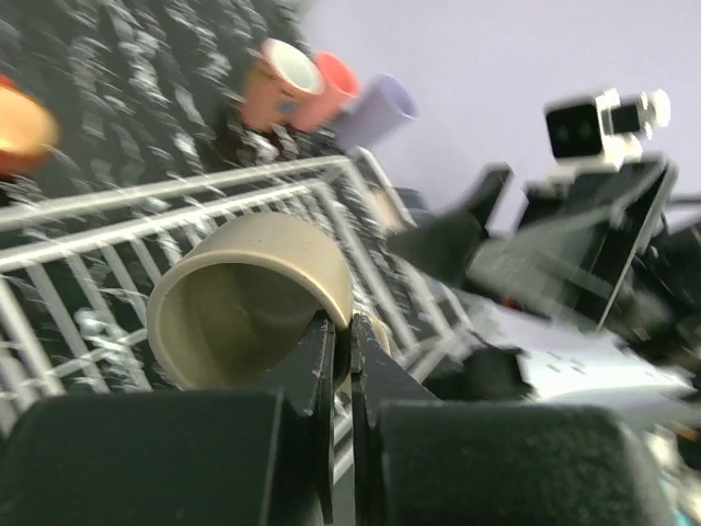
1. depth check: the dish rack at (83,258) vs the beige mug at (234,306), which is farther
dish rack
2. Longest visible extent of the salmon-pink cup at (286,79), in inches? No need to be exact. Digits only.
5
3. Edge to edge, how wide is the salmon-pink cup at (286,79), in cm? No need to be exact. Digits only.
8
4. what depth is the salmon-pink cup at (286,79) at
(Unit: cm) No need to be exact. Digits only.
53
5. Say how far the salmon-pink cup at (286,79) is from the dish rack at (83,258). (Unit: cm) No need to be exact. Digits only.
31
